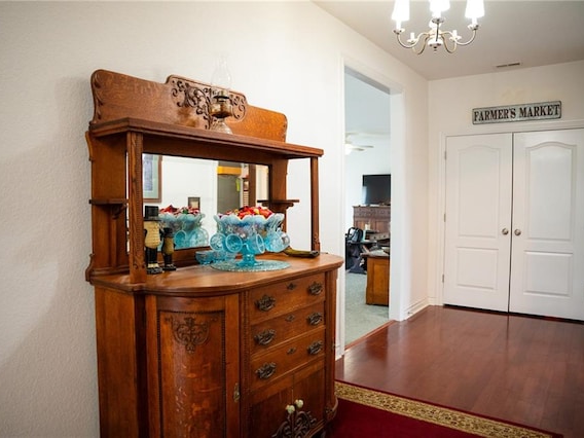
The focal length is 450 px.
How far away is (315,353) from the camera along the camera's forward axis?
7.37 ft

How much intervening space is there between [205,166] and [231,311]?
34.7 inches

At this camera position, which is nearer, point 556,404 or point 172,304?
point 172,304

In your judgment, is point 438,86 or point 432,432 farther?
point 438,86

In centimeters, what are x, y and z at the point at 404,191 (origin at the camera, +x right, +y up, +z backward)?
(119, 29, -479)

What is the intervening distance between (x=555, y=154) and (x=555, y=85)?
73 cm

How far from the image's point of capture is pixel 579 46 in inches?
168

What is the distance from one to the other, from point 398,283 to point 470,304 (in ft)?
3.84

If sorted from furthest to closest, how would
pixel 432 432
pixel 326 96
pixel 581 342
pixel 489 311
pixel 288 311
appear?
1. pixel 489 311
2. pixel 581 342
3. pixel 326 96
4. pixel 432 432
5. pixel 288 311

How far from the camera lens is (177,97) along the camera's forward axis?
2.14 m

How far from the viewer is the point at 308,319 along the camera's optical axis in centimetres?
218

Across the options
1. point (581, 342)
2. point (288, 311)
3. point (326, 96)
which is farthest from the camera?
point (581, 342)

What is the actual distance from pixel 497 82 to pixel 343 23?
2.39 m

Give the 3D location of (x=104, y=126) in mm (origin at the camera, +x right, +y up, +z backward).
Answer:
(-725, 356, -1728)

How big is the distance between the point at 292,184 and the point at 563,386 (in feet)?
7.48

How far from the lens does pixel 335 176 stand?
3.51m

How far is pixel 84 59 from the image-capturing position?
184 cm

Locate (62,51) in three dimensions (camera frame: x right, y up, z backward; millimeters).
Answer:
(-907, 659, -1761)

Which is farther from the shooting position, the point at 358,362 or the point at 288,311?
the point at 358,362

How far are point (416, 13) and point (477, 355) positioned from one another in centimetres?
275

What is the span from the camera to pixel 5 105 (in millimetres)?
1604

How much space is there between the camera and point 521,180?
5.02m

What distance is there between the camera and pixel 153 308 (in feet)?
5.49
